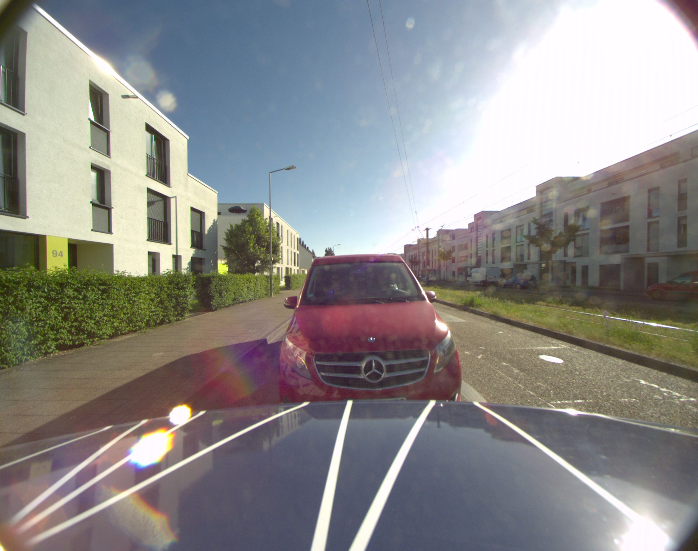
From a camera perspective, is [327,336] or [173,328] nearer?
[327,336]

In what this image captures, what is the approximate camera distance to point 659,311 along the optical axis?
34.2ft

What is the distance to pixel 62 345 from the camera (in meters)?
4.55

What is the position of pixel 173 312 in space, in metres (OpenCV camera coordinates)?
(-5.26, 1.01, 7.30)

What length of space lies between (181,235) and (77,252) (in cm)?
426

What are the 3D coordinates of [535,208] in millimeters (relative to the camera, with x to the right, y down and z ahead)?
(27157, -10148, 35891)

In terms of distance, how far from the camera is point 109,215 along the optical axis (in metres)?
9.12

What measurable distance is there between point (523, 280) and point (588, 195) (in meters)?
11.6

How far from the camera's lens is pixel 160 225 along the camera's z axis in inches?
466

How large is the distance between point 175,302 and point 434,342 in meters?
7.73

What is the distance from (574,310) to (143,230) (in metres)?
18.6

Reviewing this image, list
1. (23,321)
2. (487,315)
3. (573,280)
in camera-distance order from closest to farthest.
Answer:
(23,321)
(487,315)
(573,280)

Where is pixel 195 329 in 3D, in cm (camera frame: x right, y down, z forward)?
(-450, 150, 711)

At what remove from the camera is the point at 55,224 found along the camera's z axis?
742 centimetres

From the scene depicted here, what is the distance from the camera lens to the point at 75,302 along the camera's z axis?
4.66 metres

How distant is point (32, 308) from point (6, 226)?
184 inches

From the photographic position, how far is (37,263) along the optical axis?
7.14m

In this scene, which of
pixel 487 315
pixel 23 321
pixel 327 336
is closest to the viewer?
pixel 327 336

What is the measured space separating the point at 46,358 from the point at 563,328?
10710mm

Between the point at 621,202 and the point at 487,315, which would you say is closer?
the point at 487,315

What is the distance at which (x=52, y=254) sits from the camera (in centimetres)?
735

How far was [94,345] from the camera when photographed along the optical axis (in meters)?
5.12
